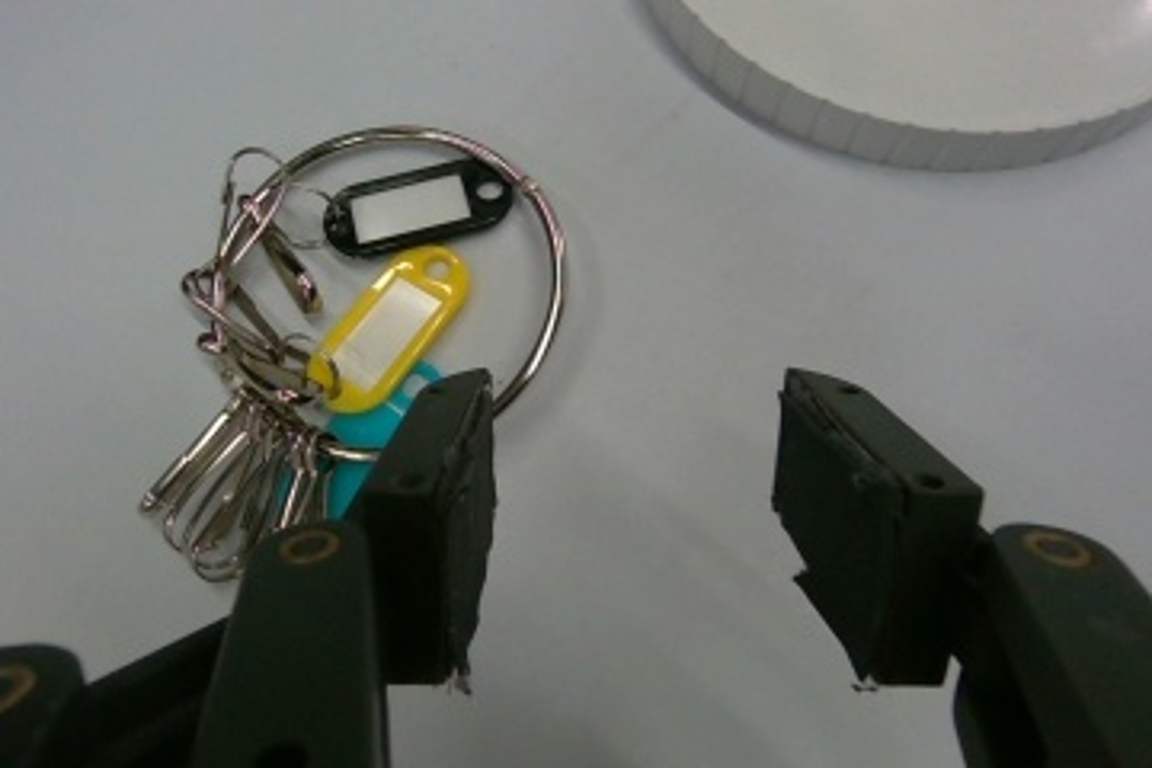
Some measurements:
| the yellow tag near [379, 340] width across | 0.8 in |
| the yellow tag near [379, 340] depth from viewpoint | 6.5 in |
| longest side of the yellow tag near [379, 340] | 1.8 in |
